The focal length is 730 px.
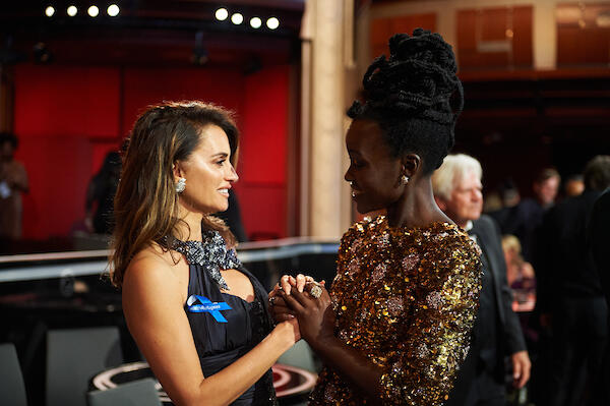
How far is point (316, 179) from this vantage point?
837 centimetres

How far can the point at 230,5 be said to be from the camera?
4398 millimetres

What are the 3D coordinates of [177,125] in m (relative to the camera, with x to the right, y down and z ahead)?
(-0.30, -0.18, 1.69)

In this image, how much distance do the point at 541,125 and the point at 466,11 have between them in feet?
8.47

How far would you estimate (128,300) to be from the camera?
156 centimetres

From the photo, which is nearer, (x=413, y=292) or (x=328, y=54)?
(x=413, y=292)

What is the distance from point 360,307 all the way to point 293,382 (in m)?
1.57

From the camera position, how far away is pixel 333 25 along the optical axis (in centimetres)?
817

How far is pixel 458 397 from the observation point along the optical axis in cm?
250

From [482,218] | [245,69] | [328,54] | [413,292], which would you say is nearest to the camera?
[413,292]

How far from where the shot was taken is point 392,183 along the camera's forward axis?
143cm

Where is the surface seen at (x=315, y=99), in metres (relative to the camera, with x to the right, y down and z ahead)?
(0.12, -1.17, 8.21)

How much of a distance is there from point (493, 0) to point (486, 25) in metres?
0.32

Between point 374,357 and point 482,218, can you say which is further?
point 482,218

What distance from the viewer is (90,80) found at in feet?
32.5

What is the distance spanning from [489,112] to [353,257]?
9.14 metres

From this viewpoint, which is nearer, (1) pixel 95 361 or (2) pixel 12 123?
(1) pixel 95 361

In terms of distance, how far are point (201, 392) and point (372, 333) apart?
0.39 meters

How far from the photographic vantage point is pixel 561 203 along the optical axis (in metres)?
4.50

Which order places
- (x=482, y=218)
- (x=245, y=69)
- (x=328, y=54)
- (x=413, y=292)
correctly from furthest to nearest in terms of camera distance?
(x=245, y=69) → (x=328, y=54) → (x=482, y=218) → (x=413, y=292)

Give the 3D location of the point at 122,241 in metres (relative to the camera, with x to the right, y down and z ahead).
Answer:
(-0.42, 0.09, 1.67)

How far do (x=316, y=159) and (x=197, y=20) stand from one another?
2017 millimetres

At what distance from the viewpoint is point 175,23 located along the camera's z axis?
7.81 meters
